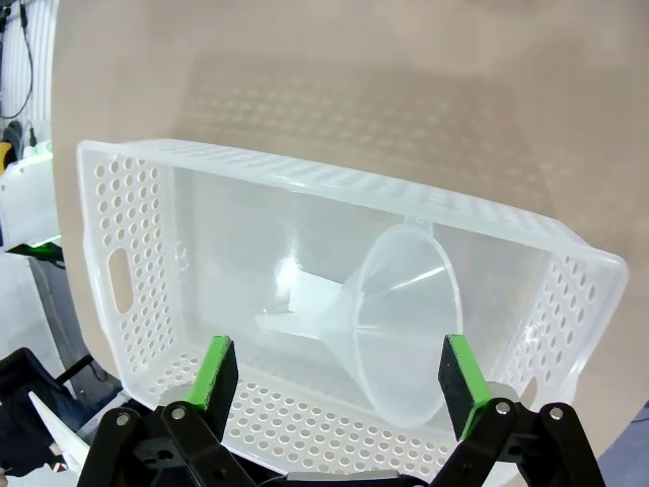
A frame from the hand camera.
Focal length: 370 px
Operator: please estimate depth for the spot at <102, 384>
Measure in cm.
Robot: 196.1 cm
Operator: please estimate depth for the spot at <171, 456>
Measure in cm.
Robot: 8.5 cm
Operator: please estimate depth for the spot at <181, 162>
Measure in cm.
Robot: 16.0 cm
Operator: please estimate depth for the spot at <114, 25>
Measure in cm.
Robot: 22.4 cm
